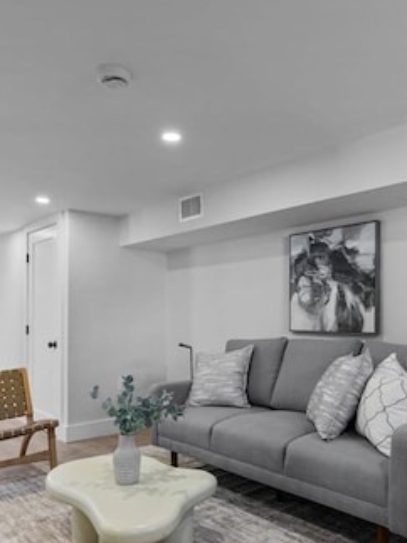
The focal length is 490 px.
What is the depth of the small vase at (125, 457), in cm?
235.4
